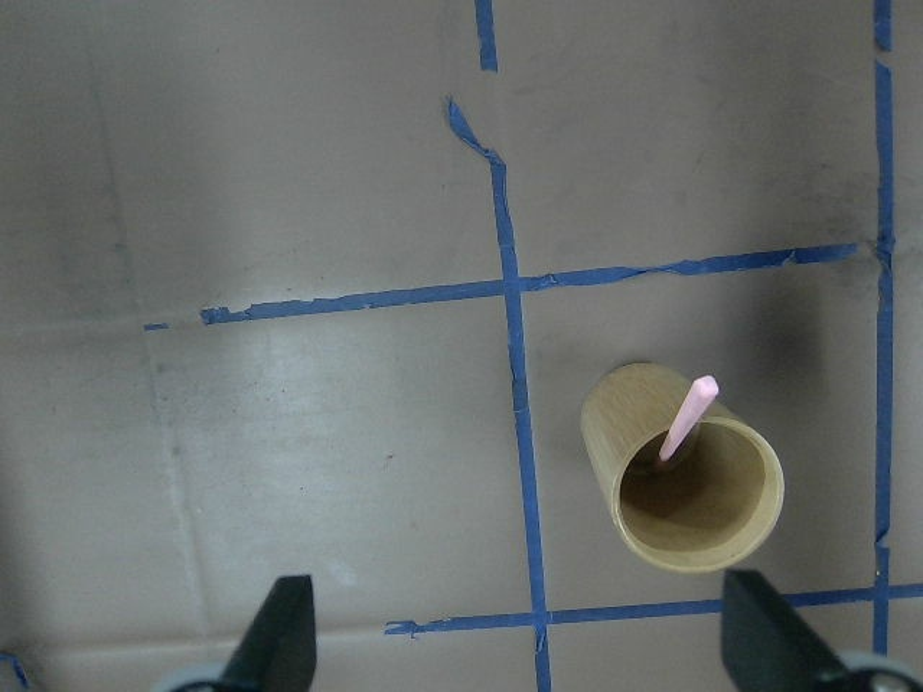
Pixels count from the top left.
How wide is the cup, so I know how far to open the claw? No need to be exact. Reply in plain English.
Looks like 8 cm.

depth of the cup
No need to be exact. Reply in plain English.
Its depth is about 37 cm.

